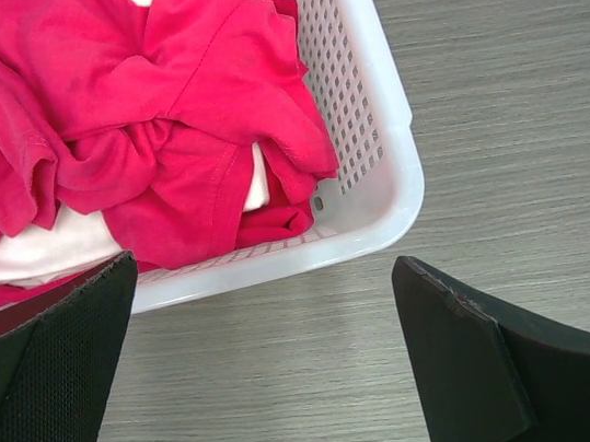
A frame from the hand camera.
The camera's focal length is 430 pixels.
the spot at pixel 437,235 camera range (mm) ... 322
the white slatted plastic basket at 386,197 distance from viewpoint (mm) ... 231
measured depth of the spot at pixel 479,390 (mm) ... 92
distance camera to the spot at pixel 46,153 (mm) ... 221
